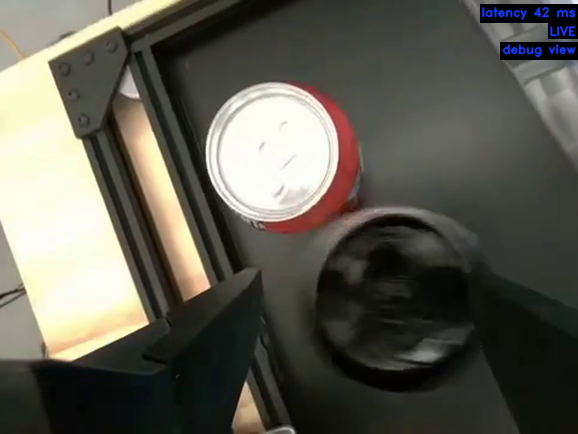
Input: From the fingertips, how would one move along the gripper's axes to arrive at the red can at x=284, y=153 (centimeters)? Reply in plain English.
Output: Go 2.8 centimeters to the left, 2.8 centimeters up and 5.7 centimeters forward.
